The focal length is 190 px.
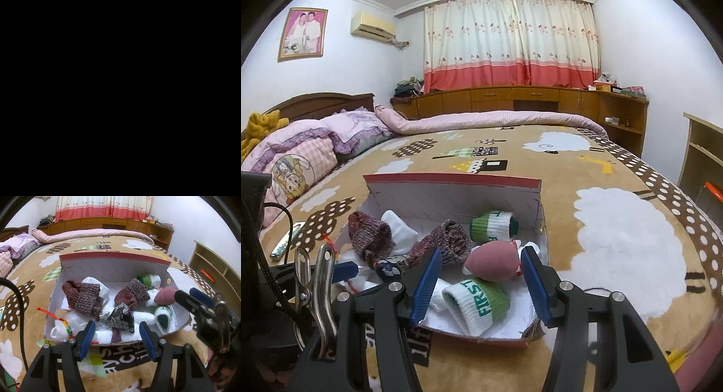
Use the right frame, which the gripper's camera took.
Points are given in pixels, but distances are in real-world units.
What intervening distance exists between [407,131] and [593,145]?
1136mm

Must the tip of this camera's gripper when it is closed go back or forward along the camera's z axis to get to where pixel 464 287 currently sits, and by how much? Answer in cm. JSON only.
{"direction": "forward", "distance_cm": 2.3}

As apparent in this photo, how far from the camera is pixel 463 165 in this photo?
1.818 feet

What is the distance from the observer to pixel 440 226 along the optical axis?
0.204 metres

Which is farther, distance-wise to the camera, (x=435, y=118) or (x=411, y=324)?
(x=435, y=118)

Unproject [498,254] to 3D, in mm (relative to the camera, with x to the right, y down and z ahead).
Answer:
(14, 45, 157)

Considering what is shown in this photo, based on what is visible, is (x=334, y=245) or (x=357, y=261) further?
(x=334, y=245)

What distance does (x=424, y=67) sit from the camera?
208.2 cm

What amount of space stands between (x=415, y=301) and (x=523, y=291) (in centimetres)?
15.1

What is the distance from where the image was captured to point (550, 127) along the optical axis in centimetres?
95.0

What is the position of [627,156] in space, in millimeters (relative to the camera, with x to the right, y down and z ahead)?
(562, -179, 539)

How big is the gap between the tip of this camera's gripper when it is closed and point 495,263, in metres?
0.032

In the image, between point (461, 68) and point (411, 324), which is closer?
point (411, 324)

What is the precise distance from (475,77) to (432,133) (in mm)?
1725

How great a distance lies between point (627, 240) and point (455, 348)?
27.9 centimetres

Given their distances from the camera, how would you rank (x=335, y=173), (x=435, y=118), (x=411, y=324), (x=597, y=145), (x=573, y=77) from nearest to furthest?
(x=411, y=324), (x=597, y=145), (x=335, y=173), (x=435, y=118), (x=573, y=77)

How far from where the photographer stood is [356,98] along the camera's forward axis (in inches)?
57.52

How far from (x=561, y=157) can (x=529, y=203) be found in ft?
1.286

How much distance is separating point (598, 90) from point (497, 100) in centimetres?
129.2

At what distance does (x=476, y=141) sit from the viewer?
782 millimetres

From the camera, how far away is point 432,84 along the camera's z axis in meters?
2.202

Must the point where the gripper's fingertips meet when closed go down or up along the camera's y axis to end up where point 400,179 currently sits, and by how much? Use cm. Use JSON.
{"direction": "up", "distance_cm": 7.1}

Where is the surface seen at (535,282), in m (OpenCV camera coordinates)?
(0.027, 0.039, 0.084)

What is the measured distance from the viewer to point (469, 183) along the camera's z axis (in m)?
0.228

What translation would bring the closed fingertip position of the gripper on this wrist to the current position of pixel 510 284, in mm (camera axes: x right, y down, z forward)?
(32, 57, 67)

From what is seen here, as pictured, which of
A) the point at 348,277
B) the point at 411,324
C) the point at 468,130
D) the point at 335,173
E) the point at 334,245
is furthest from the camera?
the point at 468,130

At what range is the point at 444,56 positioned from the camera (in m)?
2.022
